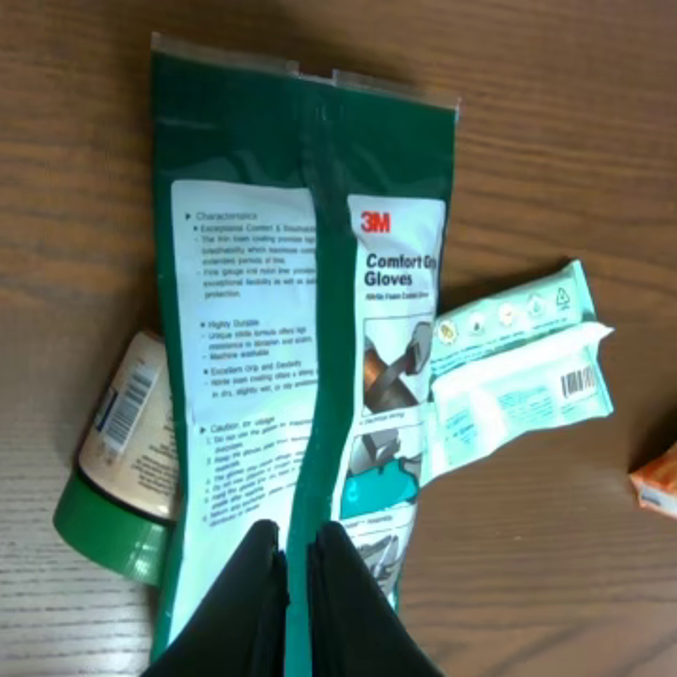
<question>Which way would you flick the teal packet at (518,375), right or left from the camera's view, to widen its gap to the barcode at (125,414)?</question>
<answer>Right</answer>
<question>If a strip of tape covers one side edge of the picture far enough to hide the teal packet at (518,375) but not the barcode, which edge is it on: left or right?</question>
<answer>Right</answer>
